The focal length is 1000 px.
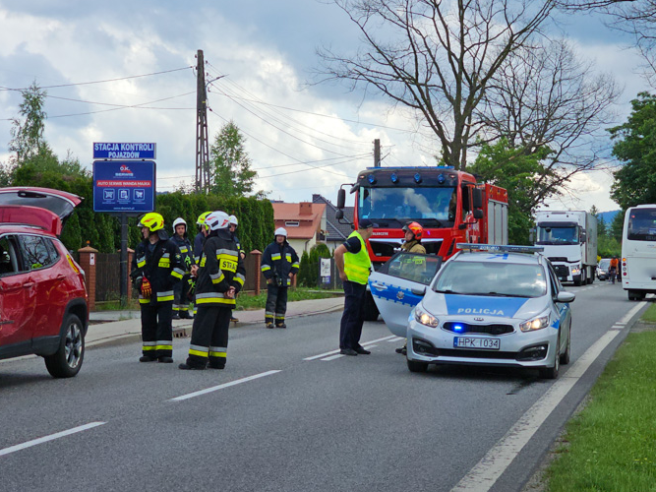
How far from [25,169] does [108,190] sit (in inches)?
88.2

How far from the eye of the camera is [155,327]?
13155 mm

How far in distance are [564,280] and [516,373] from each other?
4053 cm

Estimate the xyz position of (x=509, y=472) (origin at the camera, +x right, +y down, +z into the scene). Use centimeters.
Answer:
(121, 151, 662)

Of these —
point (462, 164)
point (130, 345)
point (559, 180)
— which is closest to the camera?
point (130, 345)

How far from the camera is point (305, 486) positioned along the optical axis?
6141mm

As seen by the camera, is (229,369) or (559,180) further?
(559,180)

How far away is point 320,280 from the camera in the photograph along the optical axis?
43.9m

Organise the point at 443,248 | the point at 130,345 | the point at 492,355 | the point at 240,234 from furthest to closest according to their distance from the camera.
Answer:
the point at 240,234 → the point at 443,248 → the point at 130,345 → the point at 492,355

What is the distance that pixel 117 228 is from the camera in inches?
1050

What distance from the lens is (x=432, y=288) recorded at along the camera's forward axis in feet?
41.0

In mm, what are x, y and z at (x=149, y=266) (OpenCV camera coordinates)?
(-2244, 254, 12661)

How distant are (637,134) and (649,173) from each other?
6477 mm

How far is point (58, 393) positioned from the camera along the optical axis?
10.3 meters

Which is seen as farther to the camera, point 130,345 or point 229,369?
point 130,345

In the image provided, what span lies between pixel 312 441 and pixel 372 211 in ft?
49.2

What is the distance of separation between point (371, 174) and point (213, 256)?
1116 centimetres

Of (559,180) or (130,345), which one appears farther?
(559,180)

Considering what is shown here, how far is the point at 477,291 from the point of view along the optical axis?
12298mm

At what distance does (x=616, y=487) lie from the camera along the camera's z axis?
584cm

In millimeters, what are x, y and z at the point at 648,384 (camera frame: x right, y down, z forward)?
(3430, 1479, 10591)

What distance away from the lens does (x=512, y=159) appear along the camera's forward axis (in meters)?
50.6

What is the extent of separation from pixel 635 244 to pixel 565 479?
30.5 meters
